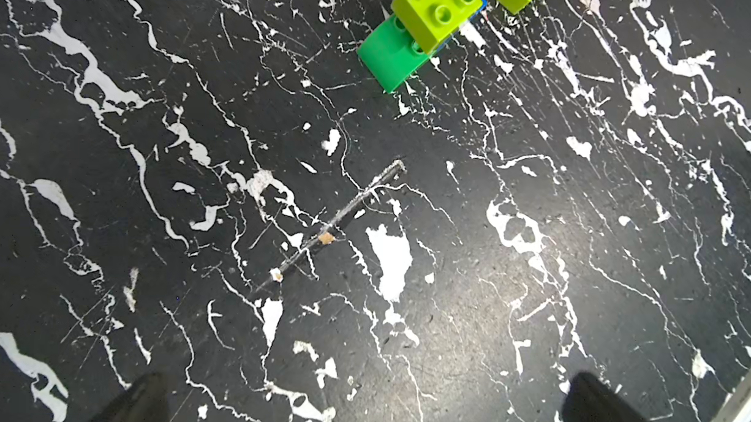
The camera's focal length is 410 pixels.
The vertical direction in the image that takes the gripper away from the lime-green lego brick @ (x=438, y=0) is down.
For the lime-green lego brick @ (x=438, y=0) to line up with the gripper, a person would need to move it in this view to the left.
